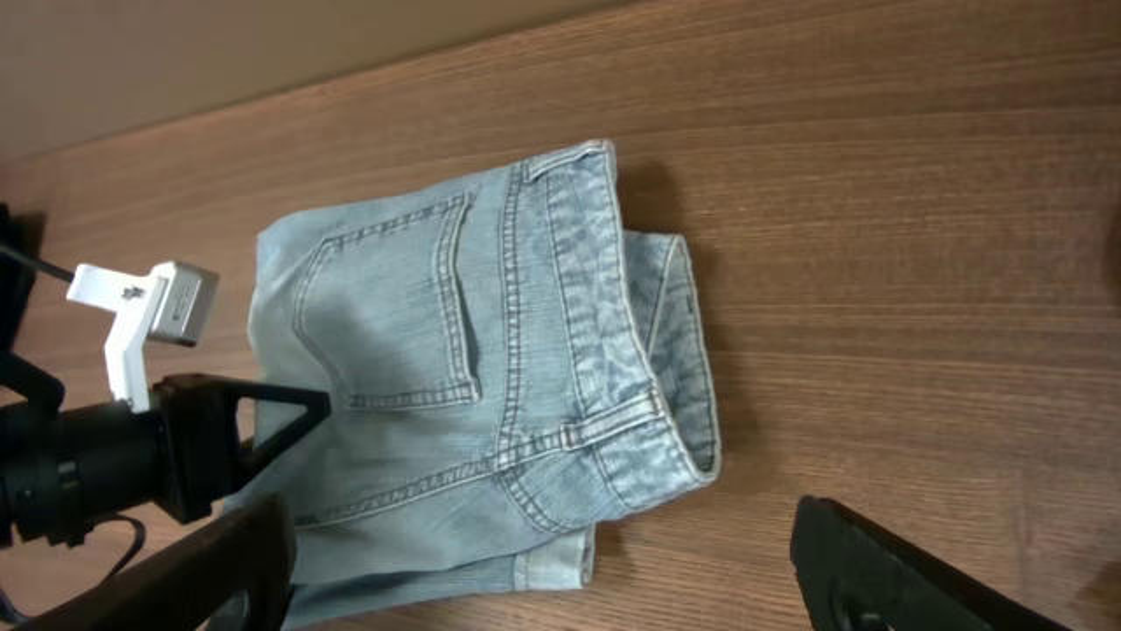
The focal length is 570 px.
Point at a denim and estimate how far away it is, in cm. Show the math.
Location: (487, 318)
Edge pixels: (426, 189), (495, 592)
Apparent span = sqrt((495 - 426)^2 + (592 - 189)^2) = 409 px
Actual span ≈ 23.8 cm
Depth = focal length * actual span / apparent span = 570 * 23.8 / 409 = 33.2 cm
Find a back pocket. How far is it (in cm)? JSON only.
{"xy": [379, 305], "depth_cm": 34.3}
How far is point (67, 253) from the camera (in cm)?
56.5
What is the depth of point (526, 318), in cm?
30.2
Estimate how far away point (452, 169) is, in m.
0.395
